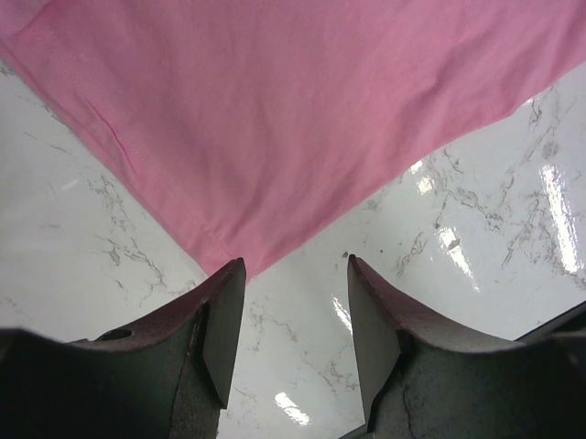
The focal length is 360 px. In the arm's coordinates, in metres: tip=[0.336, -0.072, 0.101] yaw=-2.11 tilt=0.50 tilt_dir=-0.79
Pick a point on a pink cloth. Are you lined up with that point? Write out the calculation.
Pink cloth: at (249, 119)
Going straight down, the gripper lands at: (277, 196)
Gap right in the image ≈ -0.015 m
Gap up in the image ≈ 0.049 m
Image right, in the arm's axes = (cos(yaw), sin(yaw)) = (cos(-2.11), sin(-2.11)) = (-0.513, -0.858)
Image up, in the arm's axes = (-sin(yaw), cos(yaw)) = (0.858, -0.513)
Move = gap right × image right + gap up × image up = -0.015 × (-0.513, -0.858) + 0.049 × (0.858, -0.513) = (0.050, -0.012) m
New position = tip + move = (0.336, -0.072) + (0.050, -0.012) = (0.386, -0.084) m
Distance to move = √(0.050² + (-0.012)²) = 0.051 m
Lined up (within 0.02 m)? 0.051 ≥ 0.02, so no
